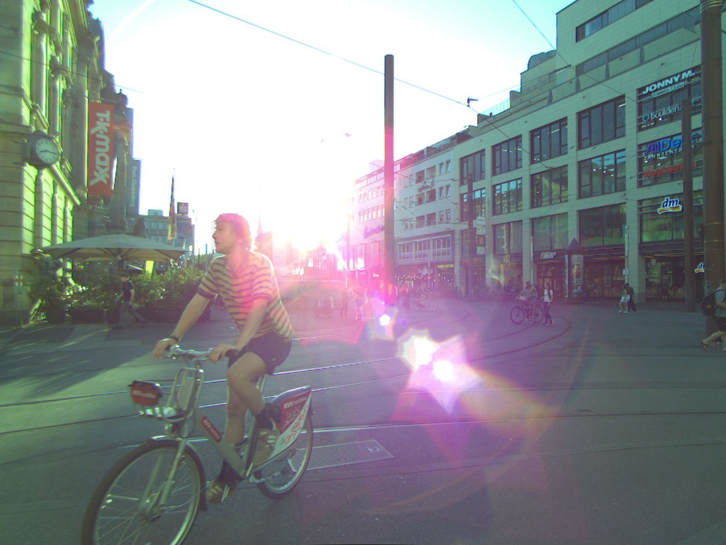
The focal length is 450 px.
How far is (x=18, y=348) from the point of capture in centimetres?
1004

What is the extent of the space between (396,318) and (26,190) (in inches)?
559

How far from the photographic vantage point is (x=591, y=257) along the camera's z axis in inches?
1772

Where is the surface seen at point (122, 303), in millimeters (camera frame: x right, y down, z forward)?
(-7672, 942, 14322)

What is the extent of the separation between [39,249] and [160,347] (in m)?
10.5

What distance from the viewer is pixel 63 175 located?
1016 inches

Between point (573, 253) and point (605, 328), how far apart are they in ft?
85.4

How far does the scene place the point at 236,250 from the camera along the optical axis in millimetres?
2869

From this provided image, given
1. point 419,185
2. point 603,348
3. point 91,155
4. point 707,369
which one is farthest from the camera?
point 419,185

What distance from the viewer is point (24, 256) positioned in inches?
614

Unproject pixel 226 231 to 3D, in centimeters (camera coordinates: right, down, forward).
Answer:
(-85, -24, 279)

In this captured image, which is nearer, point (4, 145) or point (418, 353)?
point (418, 353)

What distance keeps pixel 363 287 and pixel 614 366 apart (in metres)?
12.3

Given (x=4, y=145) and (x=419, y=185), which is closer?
(x=4, y=145)

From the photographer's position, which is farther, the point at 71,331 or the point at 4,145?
the point at 4,145

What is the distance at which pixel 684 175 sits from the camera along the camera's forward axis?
28382 millimetres

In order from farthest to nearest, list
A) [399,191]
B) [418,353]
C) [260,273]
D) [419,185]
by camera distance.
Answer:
[399,191] > [419,185] > [418,353] > [260,273]

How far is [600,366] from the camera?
7722 millimetres

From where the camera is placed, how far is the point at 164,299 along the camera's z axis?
1641cm

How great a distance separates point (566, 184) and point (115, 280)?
1543 inches

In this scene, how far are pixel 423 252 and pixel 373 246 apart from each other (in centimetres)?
1499

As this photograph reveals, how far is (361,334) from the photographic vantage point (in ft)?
42.0

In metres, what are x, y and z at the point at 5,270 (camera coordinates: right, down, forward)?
(-11.48, -0.06, 14.46)
